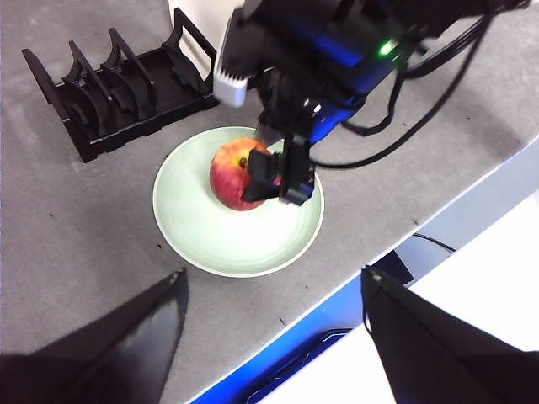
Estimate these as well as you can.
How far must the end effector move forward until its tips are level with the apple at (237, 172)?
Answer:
roughly 277 mm
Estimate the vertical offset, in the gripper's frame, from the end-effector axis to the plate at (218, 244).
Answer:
down 126 mm
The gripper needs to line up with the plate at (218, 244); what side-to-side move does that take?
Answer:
left 65 mm
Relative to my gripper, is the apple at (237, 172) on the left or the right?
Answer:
left
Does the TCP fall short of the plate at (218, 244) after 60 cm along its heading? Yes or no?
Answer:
no
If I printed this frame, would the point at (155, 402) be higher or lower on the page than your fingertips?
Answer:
lower
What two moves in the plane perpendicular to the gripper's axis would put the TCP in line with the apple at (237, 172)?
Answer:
left 41 mm, down 40 mm
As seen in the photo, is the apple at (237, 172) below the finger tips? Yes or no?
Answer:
no
